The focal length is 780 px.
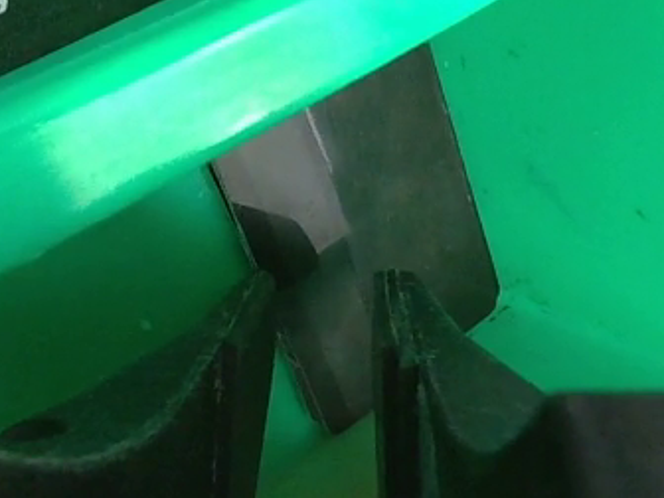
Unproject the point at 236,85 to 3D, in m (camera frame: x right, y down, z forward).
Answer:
(-0.008, -0.013, 0.062)

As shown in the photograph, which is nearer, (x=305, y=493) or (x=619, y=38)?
(x=619, y=38)

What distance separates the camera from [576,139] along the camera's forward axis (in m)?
0.141

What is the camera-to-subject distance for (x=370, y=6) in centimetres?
6.7

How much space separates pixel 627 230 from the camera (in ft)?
0.472

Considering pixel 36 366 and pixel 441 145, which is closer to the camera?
pixel 36 366

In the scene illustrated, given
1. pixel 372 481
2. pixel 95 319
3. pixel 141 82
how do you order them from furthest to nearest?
pixel 372 481 > pixel 95 319 > pixel 141 82

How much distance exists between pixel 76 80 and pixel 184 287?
0.318 feet

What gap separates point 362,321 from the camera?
171 millimetres

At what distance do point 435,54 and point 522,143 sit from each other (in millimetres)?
28

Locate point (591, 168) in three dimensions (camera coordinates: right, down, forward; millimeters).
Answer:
(48, -15, 142)

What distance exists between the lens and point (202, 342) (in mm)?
104

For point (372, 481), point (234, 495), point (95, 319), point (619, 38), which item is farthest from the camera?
point (372, 481)

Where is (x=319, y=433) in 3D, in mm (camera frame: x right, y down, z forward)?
(-3, 40, 175)

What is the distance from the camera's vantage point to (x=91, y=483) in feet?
0.147

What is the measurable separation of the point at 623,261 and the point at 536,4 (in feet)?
0.174

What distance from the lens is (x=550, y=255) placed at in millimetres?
169

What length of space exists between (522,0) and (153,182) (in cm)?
9.5

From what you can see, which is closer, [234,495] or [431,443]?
[431,443]

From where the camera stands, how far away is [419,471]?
0.275ft

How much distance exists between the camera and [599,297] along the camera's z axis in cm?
16.2

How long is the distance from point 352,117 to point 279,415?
6.5 centimetres
